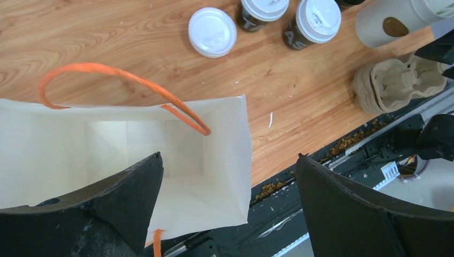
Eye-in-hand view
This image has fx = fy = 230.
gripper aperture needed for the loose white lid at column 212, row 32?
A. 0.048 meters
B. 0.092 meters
B.
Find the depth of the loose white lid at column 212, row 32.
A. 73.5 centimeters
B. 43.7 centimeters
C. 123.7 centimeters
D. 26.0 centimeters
B.
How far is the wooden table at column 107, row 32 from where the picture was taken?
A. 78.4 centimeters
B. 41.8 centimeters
B.
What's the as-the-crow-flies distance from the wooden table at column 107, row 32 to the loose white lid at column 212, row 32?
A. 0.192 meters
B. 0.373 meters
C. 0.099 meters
A.
